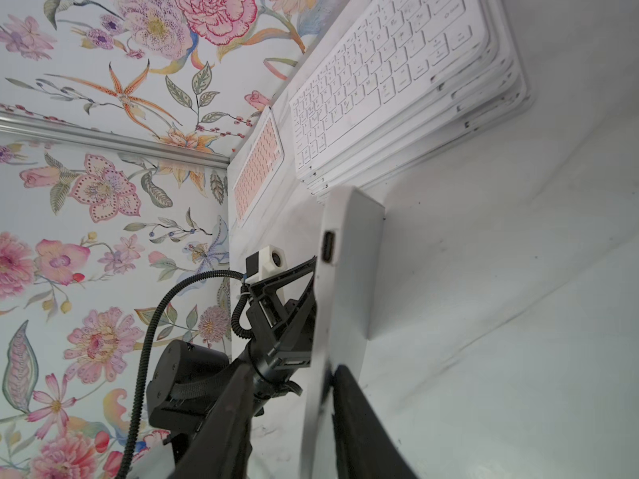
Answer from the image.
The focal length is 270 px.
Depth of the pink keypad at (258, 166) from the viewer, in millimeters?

573 mm

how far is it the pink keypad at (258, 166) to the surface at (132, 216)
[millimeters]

371 mm

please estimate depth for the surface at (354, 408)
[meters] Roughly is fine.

0.07 m

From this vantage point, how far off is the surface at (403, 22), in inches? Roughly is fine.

10 in

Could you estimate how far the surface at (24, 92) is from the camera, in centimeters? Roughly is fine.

47 cm

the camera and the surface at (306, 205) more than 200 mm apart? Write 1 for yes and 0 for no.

1

